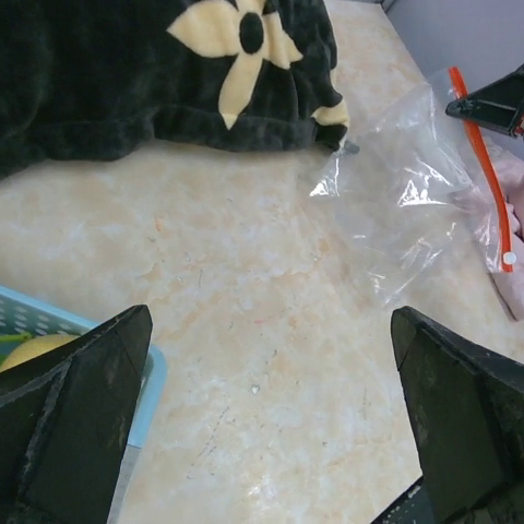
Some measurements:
For the fingers to line up with the pillow at (26, 82), the hand should shift 177 mm left.
The left/right gap between the gripper fingers and the blue basket at (14, 311) measures 172 mm left.
In the gripper's forward direction, the gap from the tips to the blue basket at (14, 311) measures 75 mm.
Seen from the wrist camera, the yellow fruit at (36, 344) is offset from the fingertips by 142 mm left.
